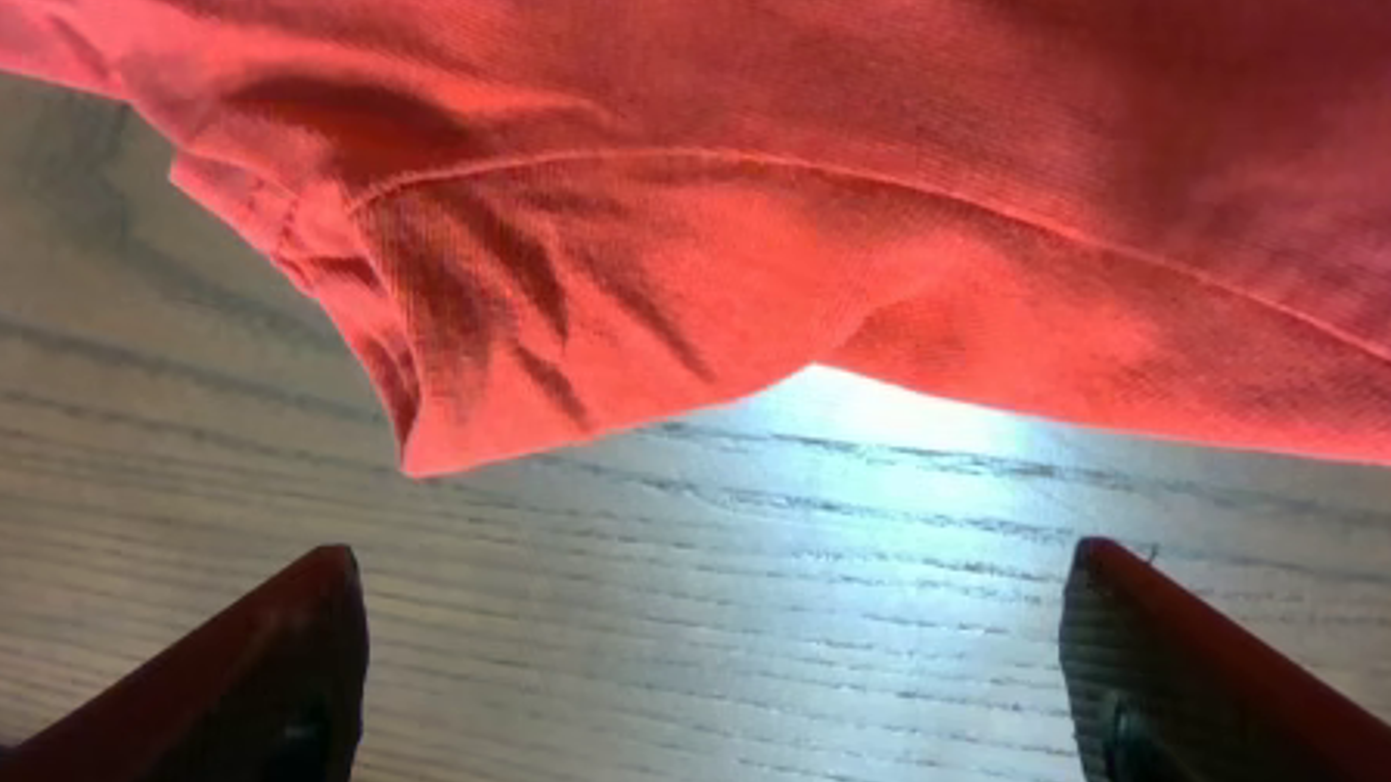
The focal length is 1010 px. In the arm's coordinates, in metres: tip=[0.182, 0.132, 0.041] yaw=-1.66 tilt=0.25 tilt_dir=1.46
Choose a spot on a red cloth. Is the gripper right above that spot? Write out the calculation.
Red cloth: pixel (1066, 60)
Going straight down, the gripper lands at: (793, 380)
Offset right in the picture ≈ 0.029 m
Offset up in the picture ≈ 0.044 m
Picture right, in the arm's axes = (cos(yaw), sin(yaw)) = (cos(-1.66), sin(-1.66)) = (-0.089, -0.996)
Picture up, in the arm's axes = (-sin(yaw), cos(yaw)) = (0.996, -0.089)
Move = offset right × picture right + offset up × picture up = 0.029 × (-0.089, -0.996) + 0.044 × (0.996, -0.089) = (0.041, -0.033) m
Goal = tip + move = (0.182, 0.132) + (0.041, -0.033) = (0.223, 0.099) m
Distance to move = √(0.041² + (-0.033)²) = 0.053 m
Lined up (within 0.02 m)? 0.053 ≥ 0.02, so no
